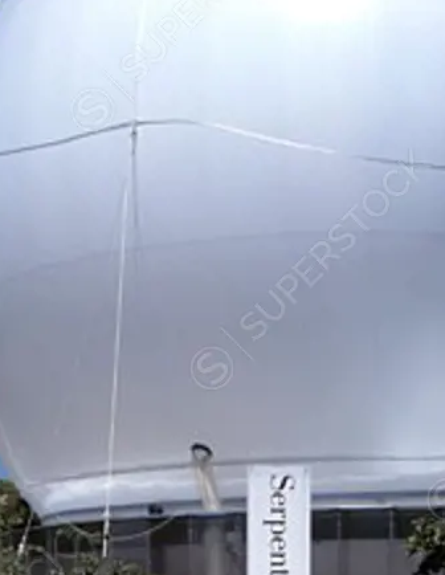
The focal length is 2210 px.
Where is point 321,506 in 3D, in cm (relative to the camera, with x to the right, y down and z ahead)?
(172, 382, 3872)

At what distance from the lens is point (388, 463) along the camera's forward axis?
126 feet

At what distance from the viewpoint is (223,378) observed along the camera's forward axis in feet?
126

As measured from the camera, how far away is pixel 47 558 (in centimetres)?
4140

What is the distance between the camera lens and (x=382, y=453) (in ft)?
126

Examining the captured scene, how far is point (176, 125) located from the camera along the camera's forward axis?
125ft

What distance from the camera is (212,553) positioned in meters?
40.0

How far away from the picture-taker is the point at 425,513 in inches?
1503

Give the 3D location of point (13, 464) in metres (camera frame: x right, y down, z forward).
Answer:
(-4.14, 3.51, 43.83)

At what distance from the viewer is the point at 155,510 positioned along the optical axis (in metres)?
40.0

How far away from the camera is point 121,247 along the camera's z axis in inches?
1520
